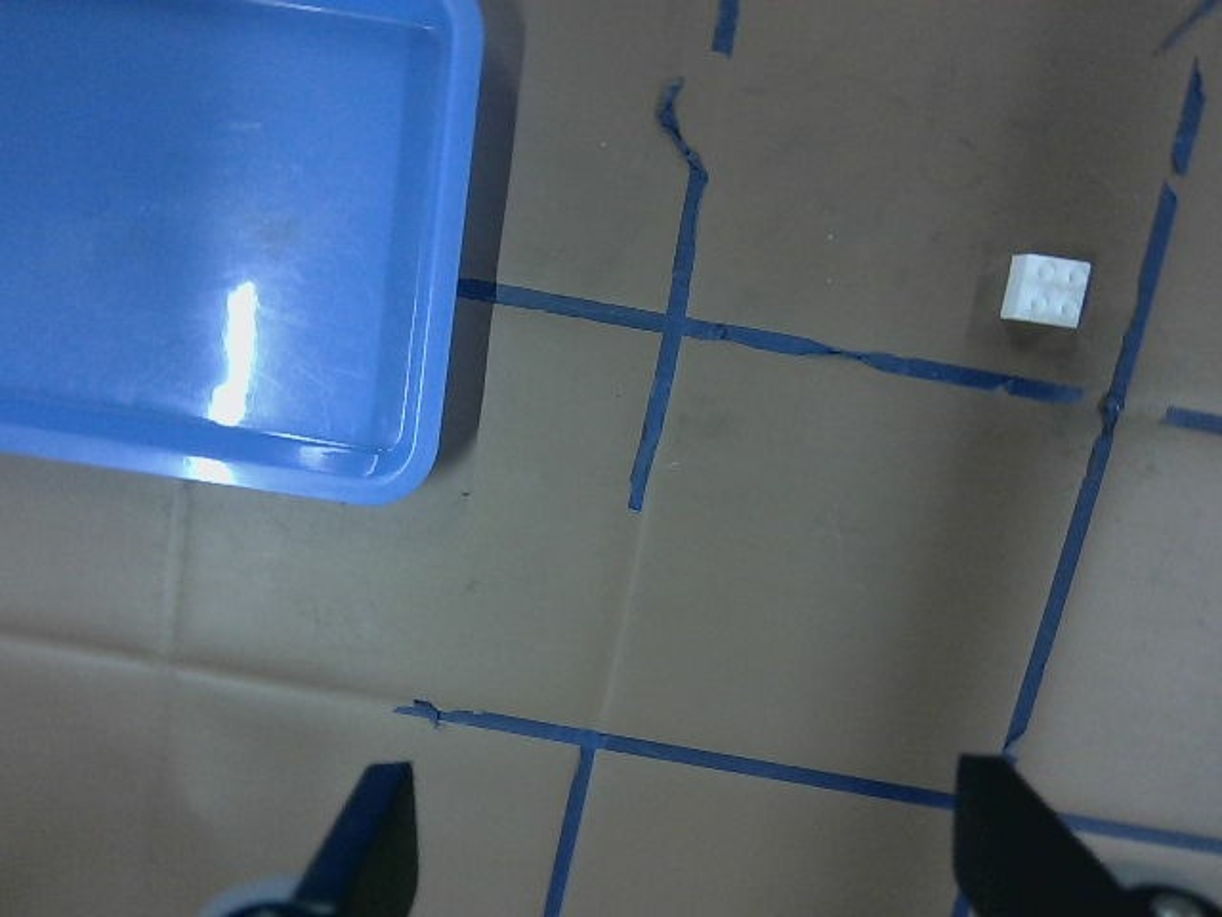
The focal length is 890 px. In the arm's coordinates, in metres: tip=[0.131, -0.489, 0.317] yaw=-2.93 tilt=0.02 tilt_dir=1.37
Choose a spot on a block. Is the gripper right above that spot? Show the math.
Block: at (1045, 291)
Where the gripper would land: (642, 489)
Error right in the picture ≈ 0.201 m
Error up in the picture ≈ 0.099 m
Picture right, in the arm's axes = (cos(yaw), sin(yaw)) = (cos(-2.93), sin(-2.93)) = (-0.978, -0.210)
Picture up, in the arm's axes = (-sin(yaw), cos(yaw)) = (0.210, -0.978)
Move = error right * picture right + error up * picture up = 0.201 * (-0.978, -0.210) + 0.099 * (0.210, -0.978) = (-0.176, -0.139) m
Target = tip + move = (0.131, -0.489) + (-0.176, -0.139) = (-0.045, -0.628) m
Length of the move = sqrt((-0.176)^2 + (-0.139)^2) = 0.224 m
Lined up (within 0.02 m)? 0.224 >= 0.02, so no
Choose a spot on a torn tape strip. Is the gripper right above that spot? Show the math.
Torn tape strip: at (579, 788)
Where the gripper would land: (642, 489)
Error right in the picture ≈ -0.040 m
Error up in the picture ≈ -0.177 m
Picture right, in the arm's axes = (cos(yaw), sin(yaw)) = (cos(-2.93), sin(-2.93)) = (-0.978, -0.210)
Picture up, in the arm's axes = (-sin(yaw), cos(yaw)) = (0.210, -0.978)
Move = error right * picture right + error up * picture up = -0.040 * (-0.978, -0.210) + (-0.177) * (0.210, -0.978) = (0.002, 0.182) m
Target = tip + move = (0.131, -0.489) + (0.002, 0.182) = (0.133, -0.307) m
Length of the move = sqrt(0.002^2 + 0.182^2) = 0.182 m
Lined up (within 0.02 m)? 0.182 >= 0.02, so no
